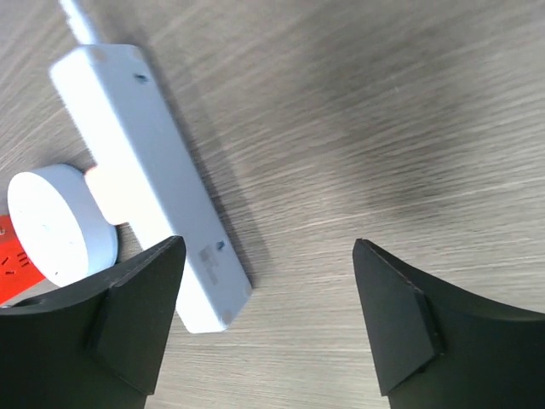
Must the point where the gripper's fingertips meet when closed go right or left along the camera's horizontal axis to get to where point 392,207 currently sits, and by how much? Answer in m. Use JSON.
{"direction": "right", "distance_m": 0.061}

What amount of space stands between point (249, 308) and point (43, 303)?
0.183 metres

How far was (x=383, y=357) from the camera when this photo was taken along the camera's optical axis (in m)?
0.105

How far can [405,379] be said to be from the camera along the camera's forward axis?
0.087 meters

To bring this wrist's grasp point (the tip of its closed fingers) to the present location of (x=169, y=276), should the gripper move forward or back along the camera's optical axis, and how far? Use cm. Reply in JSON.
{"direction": "back", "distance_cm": 2.5}

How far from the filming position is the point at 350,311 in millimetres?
202

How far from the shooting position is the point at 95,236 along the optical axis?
0.249 meters

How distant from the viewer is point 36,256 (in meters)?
0.285

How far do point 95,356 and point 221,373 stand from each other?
24.8cm

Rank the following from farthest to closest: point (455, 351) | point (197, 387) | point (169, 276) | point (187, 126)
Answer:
1. point (197, 387)
2. point (187, 126)
3. point (169, 276)
4. point (455, 351)

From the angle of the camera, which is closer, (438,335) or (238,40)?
(438,335)

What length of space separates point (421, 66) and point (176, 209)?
13.7cm

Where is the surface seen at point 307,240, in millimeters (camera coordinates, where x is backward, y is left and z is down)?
(-195, -20, 21)

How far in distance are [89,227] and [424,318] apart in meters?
0.240

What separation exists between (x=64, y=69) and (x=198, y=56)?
0.066 metres

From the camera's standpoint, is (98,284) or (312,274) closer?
(98,284)

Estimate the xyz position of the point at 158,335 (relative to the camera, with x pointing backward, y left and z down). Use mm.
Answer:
(-114, 40, 45)

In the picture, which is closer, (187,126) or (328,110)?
(328,110)

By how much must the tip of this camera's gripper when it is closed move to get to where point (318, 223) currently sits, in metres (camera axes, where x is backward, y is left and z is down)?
(-0.038, -0.028, -0.007)

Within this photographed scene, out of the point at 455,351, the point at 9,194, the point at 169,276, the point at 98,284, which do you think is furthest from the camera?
the point at 9,194

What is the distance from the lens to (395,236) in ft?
0.557

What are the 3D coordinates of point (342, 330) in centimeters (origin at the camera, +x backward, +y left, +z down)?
(-21.1, -4.4, 8.0)

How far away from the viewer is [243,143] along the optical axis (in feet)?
0.613

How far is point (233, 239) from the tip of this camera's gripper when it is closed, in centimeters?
7.5

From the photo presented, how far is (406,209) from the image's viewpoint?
6.37 inches

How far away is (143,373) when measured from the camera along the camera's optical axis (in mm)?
102

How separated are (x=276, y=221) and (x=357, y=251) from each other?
0.226 feet
